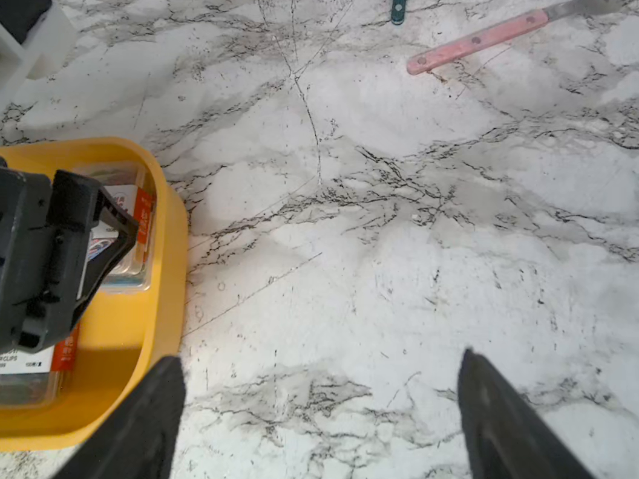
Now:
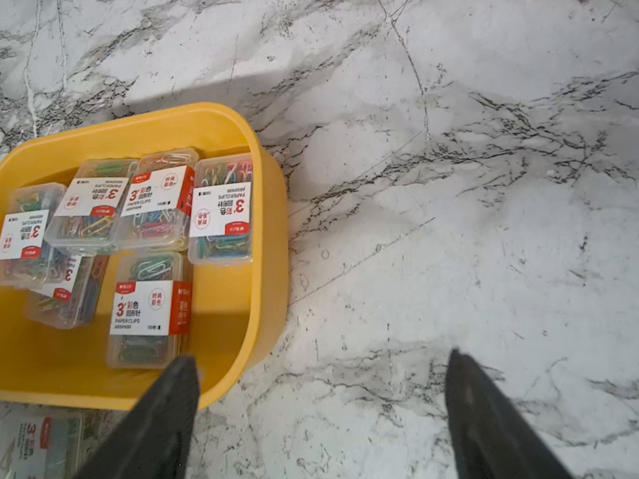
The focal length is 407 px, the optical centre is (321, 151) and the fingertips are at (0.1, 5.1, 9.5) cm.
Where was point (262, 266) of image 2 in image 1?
[158, 295]
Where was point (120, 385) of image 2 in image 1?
out of view
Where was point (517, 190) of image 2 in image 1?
[388, 230]
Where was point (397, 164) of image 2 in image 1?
[292, 204]
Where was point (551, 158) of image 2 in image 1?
[415, 204]
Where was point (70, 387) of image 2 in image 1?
out of view
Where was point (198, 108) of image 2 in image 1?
[104, 140]
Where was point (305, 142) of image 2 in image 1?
[210, 180]
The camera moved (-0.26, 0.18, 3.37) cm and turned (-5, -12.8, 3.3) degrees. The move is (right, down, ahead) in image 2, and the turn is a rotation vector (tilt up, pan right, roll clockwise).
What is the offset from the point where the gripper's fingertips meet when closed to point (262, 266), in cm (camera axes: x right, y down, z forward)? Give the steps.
Same point in image 1: (158, 295)
Lens distortion: small, but non-square pixels can throw off triangulation
Estimated depth ~ 21.7 cm
Right of the camera ~ -3.2 cm
Down from the camera ~ 5.7 cm
Offset = (right, down, depth) - fingertips = (-3.2, 5.7, 21.7) - (0.1, 5.1, 9.5) = (-3.3, 0.6, 12.2) cm
Would closing now pinch that exact spot? no
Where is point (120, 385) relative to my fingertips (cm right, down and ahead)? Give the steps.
Same point in image 1: out of view, so can't triangulate
Estimated depth ~ 24.6 cm
Right of the camera ~ -12.2 cm
Down from the camera ~ 13.2 cm
Offset = (right, down, depth) - fingertips = (-12.2, 13.2, 24.6) - (0.1, 5.1, 9.5) = (-12.3, 8.1, 15.1) cm
Would closing now pinch that exact spot? no
